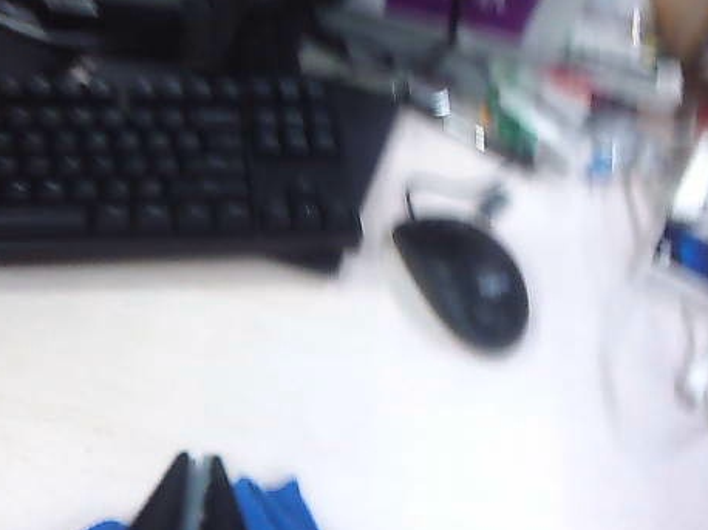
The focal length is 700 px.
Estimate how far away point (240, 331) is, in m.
0.415
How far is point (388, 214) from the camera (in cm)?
50.1
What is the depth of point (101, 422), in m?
0.366
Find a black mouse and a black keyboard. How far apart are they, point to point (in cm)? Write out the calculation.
Black mouse: at (462, 280), depth ≈ 42.7 cm
Black keyboard: at (53, 172), depth ≈ 43.0 cm
Offset across the image ≈ 25.9 cm
Depth offset = 43.0 − 42.7 = 0.3 cm
Distance = √(offset across the image² + depth offset²) = √(25.9² + 0.3²) = 25.9 cm
